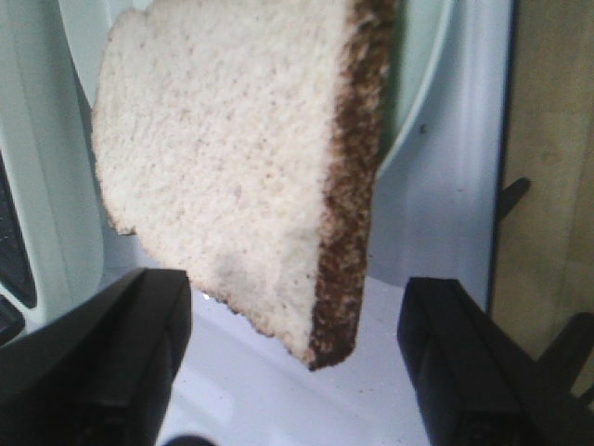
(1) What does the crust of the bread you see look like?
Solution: The crust is brown and rough, with a mottled, speckled look.
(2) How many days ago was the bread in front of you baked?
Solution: Can't tell from the photo.
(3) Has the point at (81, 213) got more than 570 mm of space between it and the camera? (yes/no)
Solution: no
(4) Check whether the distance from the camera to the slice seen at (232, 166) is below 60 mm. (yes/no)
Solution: no
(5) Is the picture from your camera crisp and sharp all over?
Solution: No, it looks soft and somewhat blurry, especially on the dark gripper fingers close to the camera.
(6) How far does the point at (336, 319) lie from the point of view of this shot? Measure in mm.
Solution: 120 mm
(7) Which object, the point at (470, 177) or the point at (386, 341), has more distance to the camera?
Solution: the point at (386, 341)
